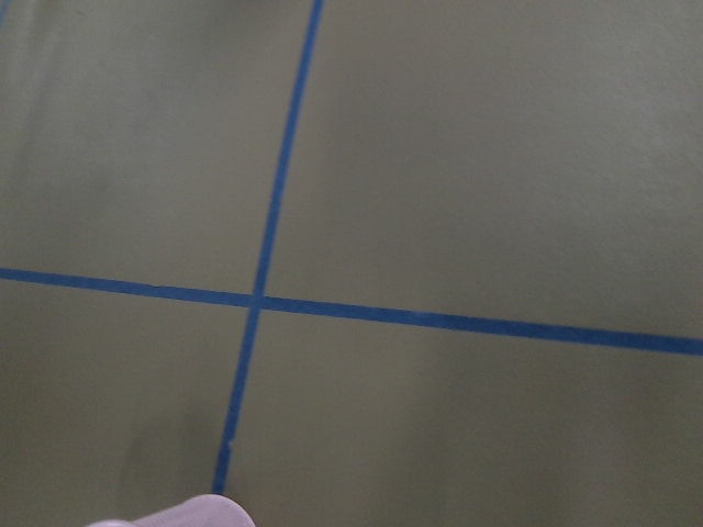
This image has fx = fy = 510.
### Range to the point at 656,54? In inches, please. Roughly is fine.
14

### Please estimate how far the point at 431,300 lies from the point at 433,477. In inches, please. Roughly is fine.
4

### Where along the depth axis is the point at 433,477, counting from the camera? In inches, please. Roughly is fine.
13

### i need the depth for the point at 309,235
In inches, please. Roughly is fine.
15

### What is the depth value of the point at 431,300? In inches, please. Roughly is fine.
14

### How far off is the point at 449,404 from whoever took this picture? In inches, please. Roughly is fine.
13

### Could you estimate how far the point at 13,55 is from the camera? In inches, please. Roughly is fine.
21

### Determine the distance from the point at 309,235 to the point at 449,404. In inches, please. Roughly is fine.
6

